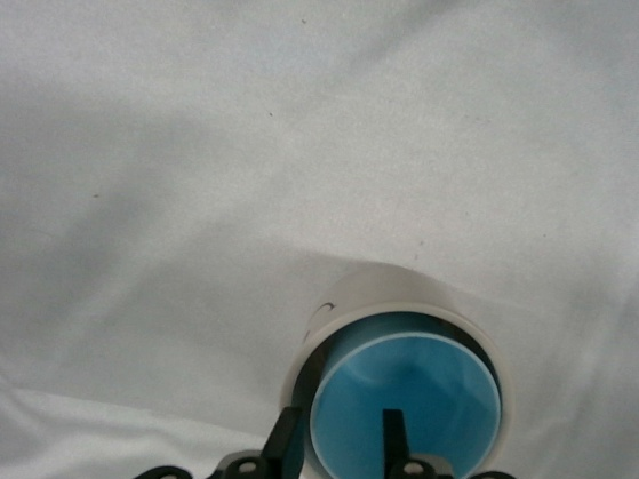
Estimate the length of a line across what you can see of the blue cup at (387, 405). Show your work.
Physical size ≈ 7.5 cm
Endpoints: (310, 424), (494, 379)
Apparent size = sqrt((494 - 310)^2 + (424 - 379)^2) = 189 px
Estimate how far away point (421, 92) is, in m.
0.227
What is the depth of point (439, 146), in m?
0.234
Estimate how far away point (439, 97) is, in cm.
22.8
